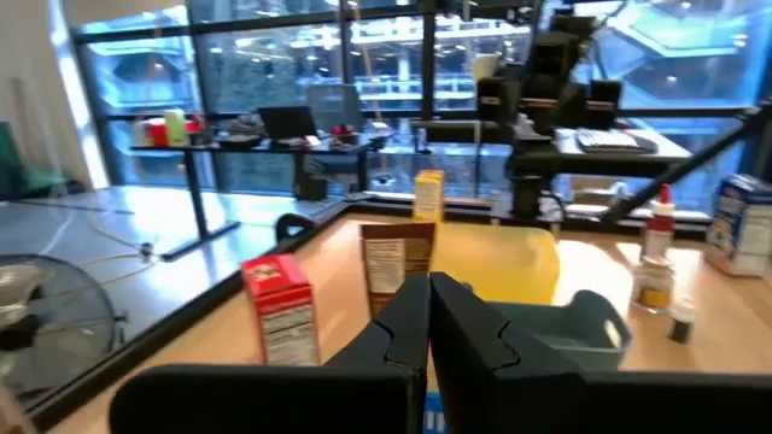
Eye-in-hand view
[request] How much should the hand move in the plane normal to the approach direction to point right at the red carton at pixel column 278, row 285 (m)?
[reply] left: 0.092 meters, down: 0.085 meters
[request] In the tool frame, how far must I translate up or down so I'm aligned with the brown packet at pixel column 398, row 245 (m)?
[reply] down: 0.106 meters
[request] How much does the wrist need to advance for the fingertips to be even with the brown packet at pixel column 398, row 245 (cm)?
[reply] 27.6 centimeters
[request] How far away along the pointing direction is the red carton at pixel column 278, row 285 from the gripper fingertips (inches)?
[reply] 6.1 inches
